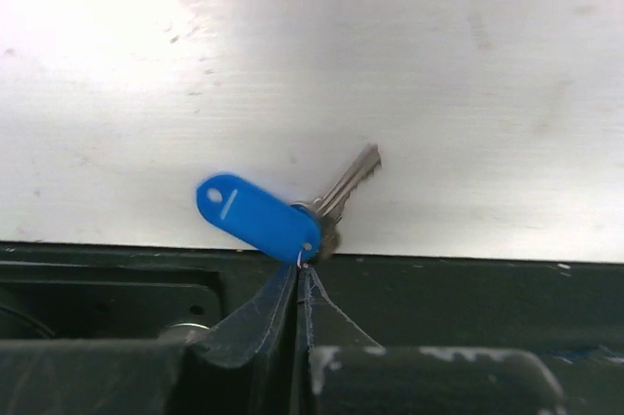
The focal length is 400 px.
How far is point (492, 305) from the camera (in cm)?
18.6
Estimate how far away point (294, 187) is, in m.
0.15
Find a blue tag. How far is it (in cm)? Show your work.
Location: (239, 207)
Edges: (199, 186), (316, 250)
Size in the image = √((316 − 199)² + (250 − 186)²) = 133 px
True size ≈ 4.8 cm
Depth = focal length × true size ÷ size in the image = 400 × 4.8 ÷ 133 = 14.4 cm
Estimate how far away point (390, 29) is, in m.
0.12
